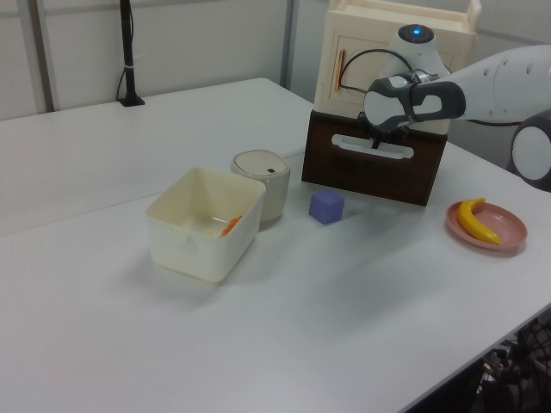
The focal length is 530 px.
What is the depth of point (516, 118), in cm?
76.8
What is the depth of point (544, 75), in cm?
68.9
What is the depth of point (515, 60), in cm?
73.9
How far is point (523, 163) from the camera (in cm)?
66.0
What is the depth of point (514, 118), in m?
0.77
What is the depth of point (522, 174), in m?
0.68
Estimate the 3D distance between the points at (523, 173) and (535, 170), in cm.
2.6
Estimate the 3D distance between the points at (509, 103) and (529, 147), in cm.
13.0
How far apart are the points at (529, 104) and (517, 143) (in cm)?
8.7
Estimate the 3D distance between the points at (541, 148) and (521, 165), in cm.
3.9
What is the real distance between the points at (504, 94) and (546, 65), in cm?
7.1
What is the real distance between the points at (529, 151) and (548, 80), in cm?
11.2
